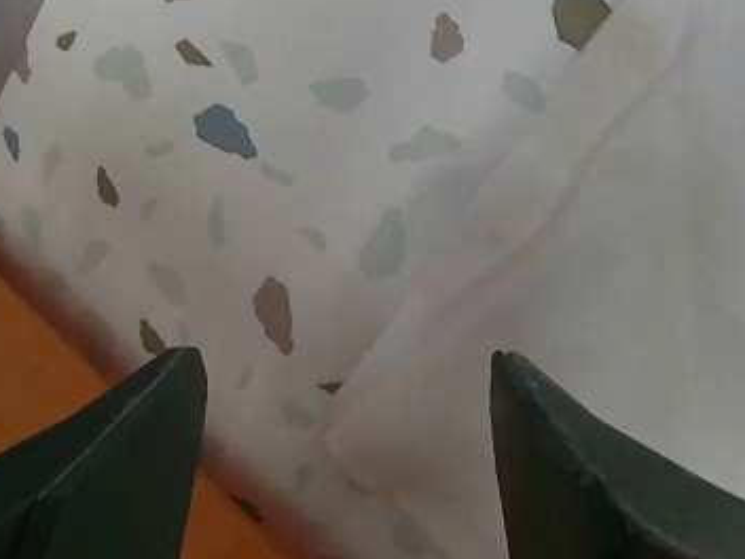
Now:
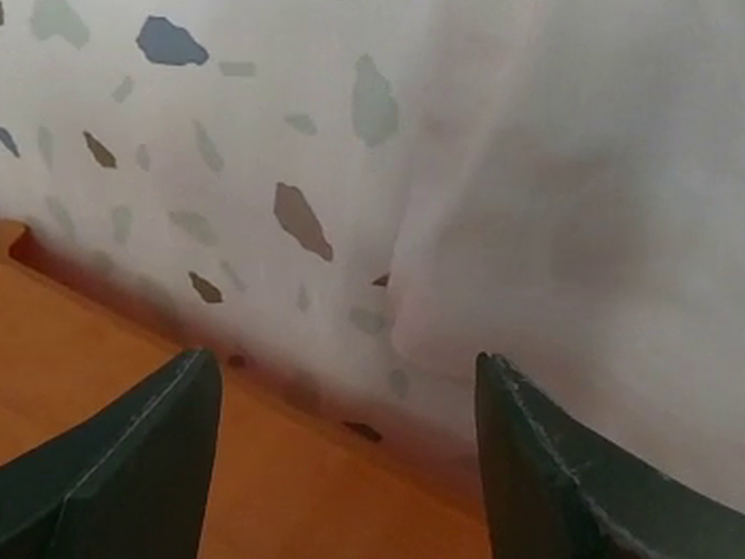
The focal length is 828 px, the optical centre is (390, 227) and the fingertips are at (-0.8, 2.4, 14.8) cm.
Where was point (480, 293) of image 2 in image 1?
[423, 424]
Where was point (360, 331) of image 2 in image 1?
[287, 422]
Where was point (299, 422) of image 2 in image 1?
[209, 485]
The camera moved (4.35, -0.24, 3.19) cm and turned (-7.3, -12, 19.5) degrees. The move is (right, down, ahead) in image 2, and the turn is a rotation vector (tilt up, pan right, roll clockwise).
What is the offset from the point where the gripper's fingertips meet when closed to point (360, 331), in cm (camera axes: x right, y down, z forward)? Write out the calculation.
In image 1: (287, 422)
Lens distortion: small
Corrected for the turn = (287, 422) rotated by (7.3, 12, -19.5) degrees = (510, 309)
Disparity in x = 510 - 360 = 150 px
Pixels from centre = 510 - 390 = 120 px
Depth = (focal length × move right - pixels from centre × move ahead) / disparity = (828 × 4.35 - 120 × 3.19) / 150 = (3601.8 - 382.8) / 150 = 3219 / 150 = 21.5 cm
Right of the camera = (x - centre x) × depth / focal length = (360 - 390) × 21.5 / 828 = -0.8 cm
Down from the camera = (y - centre y) × depth / focal length = (331 - 227) × 21.5 / 828 = 2.7 cm
Offset = (right, down, depth) - fingertips = (-0.8, 2.7, 21.5) - (-0.8, 2.4, 14.8) = (0.0, 0.3, 6.7) cm
Would the fingertips close on that exact spot? no
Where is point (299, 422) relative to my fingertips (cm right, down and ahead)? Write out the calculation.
In image 1: (209, 485)
Lens distortion: small
Corrected for the turn = (209, 485) rotated by (7.3, 12, -19.5) degrees = (459, 387)
Disparity in x = 459 - 299 = 160 px
Pixels from centre = 459 - 390 = 69 px
Depth = (focal length × move right - pixels from centre × move ahead) / disparity = (828 × 4.35 - 69 × 3.19) / 160 = (3601.8 - 220.11) / 160 = 3381.69 / 160 = 21.1 cm
Right of the camera = (x - centre x) × depth / focal length = (299 - 390) × 21.1 / 828 = -2.3 cm
Down from the camera = (y - centre y) × depth / focal length = (422 - 227) × 21.1 / 828 = 5.0 cm
Offset = (right, down, depth) - fingertips = (-2.3, 5.0, 21.1) - (-0.8, 2.4, 14.8) = (-1.5, 2.6, 6.3) cm
Would the fingertips close on that exact spot? no
